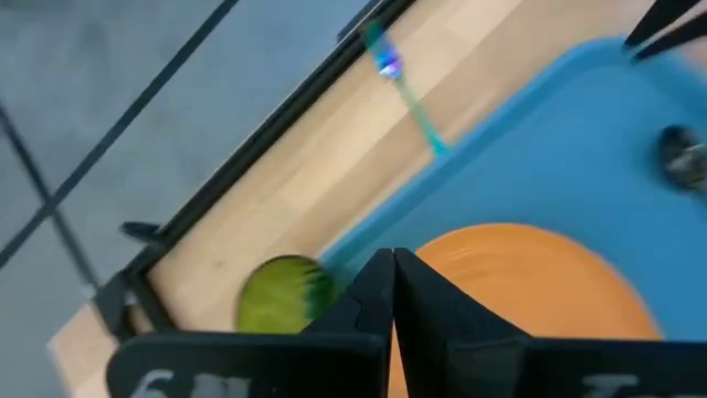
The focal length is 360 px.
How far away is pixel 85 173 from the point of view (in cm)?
181.0

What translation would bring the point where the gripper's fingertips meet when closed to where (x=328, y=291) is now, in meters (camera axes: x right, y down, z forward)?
(-0.040, 0.076, 0.277)

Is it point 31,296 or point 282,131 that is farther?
point 31,296

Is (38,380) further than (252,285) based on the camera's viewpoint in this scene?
Yes

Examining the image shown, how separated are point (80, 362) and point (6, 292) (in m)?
1.966

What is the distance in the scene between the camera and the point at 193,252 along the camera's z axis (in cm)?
47.3

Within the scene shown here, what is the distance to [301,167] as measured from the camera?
1.471 feet

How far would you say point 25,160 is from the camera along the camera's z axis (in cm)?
195.3

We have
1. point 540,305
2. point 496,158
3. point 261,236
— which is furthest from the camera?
point 261,236

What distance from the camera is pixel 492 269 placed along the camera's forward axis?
348 millimetres

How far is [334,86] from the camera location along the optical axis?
45.5cm

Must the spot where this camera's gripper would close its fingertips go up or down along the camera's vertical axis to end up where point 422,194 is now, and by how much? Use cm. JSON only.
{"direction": "up", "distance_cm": 2.9}

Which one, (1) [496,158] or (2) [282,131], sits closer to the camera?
(1) [496,158]

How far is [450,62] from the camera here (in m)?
0.415

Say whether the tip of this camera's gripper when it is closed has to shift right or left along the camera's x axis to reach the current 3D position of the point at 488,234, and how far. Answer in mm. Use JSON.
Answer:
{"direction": "right", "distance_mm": 118}

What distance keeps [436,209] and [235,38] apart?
1.647m

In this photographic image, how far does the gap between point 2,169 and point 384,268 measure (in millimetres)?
2763

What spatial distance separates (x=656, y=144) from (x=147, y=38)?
2.203 m

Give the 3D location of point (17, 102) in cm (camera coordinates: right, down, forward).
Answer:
(-196.5, -58.3, 205.1)

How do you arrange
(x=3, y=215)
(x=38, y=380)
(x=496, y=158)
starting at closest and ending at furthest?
(x=496, y=158) < (x=38, y=380) < (x=3, y=215)

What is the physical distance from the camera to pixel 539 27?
0.392 meters

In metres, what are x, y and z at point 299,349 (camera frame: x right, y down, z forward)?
(-0.006, 0.014, 0.035)

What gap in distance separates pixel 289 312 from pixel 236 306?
83 millimetres

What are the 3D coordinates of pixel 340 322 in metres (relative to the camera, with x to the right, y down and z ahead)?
(-0.003, 0.021, 0.062)

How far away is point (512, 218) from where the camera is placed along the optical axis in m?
0.364

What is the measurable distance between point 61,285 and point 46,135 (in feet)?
2.763

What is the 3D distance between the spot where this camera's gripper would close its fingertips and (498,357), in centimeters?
6.8
